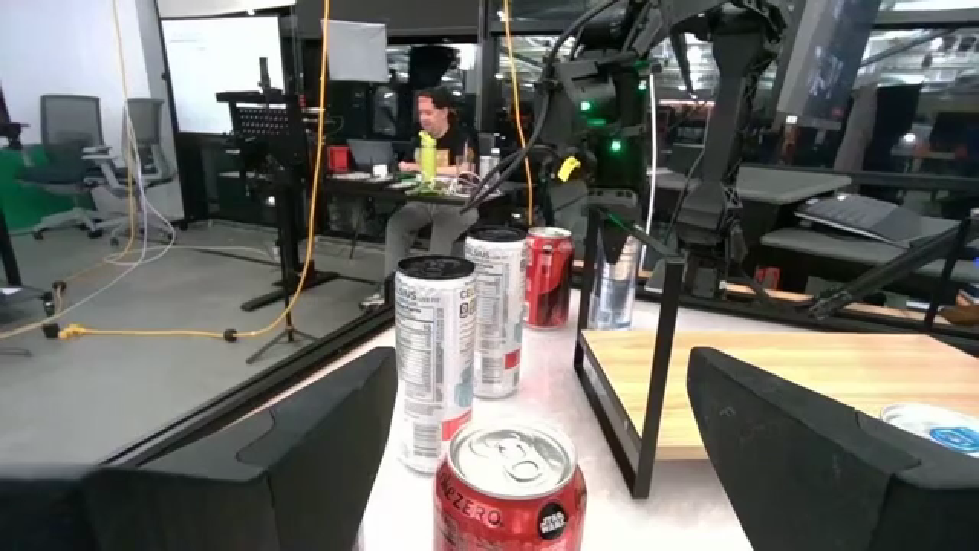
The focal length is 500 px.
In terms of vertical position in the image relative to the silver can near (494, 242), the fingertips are further down.
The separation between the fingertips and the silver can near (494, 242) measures 0.327 meters.
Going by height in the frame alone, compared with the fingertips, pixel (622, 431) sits lower.
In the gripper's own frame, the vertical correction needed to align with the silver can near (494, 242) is 0.062 meters down.
